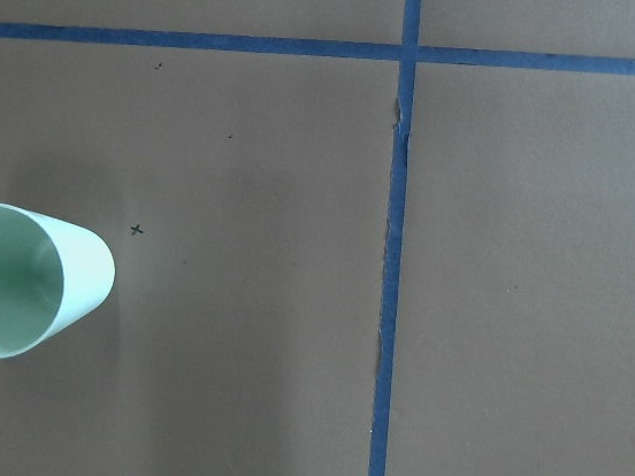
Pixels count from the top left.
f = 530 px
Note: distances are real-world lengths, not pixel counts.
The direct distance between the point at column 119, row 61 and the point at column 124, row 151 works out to 5.8cm.
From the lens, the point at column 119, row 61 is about 34.1cm away.
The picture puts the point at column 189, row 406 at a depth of 34.1cm.
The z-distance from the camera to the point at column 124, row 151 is 34.1cm.
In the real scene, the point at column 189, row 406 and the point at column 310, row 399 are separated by 7.8cm, point to point.
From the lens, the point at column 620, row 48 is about 33.0cm away.
